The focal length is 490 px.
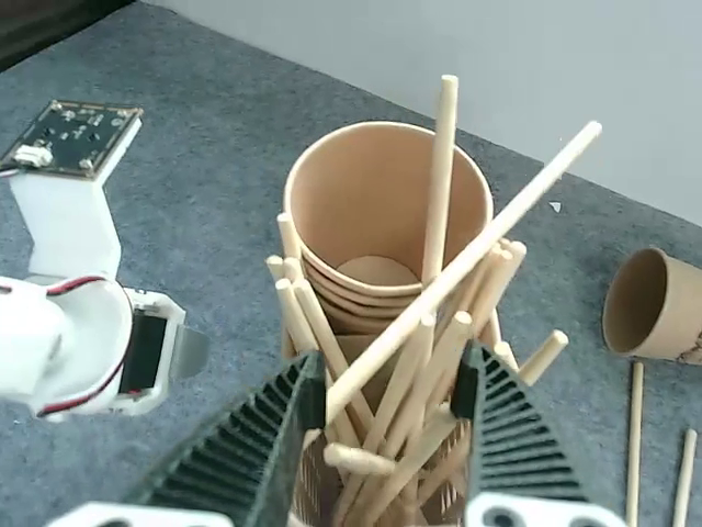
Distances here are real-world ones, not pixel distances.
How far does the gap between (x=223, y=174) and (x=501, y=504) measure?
0.472 meters

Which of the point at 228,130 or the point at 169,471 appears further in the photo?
the point at 228,130

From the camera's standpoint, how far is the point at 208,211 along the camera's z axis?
1.562 feet

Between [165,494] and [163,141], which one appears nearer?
[165,494]

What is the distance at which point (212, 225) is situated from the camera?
0.468m

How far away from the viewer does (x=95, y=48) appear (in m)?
0.596

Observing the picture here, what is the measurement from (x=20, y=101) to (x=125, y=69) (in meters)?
0.120

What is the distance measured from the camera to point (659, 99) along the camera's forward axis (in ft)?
1.508

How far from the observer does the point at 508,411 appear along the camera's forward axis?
0.317 ft

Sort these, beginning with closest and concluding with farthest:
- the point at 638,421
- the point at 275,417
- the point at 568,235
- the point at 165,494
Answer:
the point at 165,494 → the point at 275,417 → the point at 638,421 → the point at 568,235

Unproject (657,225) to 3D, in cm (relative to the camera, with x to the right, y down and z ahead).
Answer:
(29.3, -3.8, 49.6)

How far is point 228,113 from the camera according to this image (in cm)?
54.0

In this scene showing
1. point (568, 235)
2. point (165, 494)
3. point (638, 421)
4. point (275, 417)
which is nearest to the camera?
point (165, 494)

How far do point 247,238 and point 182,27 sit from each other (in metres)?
0.326

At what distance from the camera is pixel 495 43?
0.493 meters

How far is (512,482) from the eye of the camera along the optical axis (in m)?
0.081

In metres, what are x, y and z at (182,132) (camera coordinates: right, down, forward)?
(-0.193, -0.140, 0.528)

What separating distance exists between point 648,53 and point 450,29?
18.4 centimetres

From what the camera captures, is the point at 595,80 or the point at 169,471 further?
the point at 595,80

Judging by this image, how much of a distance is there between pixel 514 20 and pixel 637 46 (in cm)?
11.1

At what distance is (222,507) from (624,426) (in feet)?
1.358

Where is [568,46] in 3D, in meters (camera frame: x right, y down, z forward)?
(0.191, -0.203, 0.465)

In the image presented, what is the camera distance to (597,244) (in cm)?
48.9
